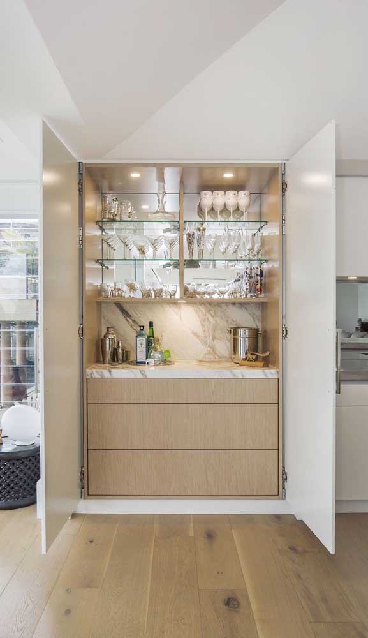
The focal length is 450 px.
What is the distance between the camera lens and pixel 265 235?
3145mm

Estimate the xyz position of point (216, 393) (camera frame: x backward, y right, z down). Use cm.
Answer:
(-281, 20, 47)

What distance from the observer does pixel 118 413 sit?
2814mm

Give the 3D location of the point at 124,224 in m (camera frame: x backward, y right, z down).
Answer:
(-3.15, -0.42, -0.66)

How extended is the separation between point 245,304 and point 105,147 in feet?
4.91

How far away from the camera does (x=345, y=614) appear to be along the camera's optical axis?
1897 mm

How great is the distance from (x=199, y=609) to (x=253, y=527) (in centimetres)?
83

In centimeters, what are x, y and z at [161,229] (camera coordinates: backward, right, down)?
(-316, -16, -63)

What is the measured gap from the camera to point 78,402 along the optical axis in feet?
9.17

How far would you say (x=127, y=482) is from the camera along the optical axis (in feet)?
9.23

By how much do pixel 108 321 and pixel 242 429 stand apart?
1.29 meters

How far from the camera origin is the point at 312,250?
237 cm

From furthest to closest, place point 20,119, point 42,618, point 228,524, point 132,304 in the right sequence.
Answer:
point 132,304, point 228,524, point 20,119, point 42,618

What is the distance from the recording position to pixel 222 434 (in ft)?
9.21

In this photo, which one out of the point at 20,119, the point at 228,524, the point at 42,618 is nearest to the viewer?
the point at 42,618

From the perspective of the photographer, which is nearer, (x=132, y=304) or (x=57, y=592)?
(x=57, y=592)

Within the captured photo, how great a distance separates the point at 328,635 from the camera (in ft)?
5.79

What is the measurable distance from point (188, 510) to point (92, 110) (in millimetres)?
2408

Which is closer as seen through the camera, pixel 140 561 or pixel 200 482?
pixel 140 561

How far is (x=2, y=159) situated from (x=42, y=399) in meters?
1.82

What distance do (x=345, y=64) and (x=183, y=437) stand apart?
2179 millimetres

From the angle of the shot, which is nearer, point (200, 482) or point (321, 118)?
point (321, 118)

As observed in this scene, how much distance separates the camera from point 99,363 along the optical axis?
10.2 feet
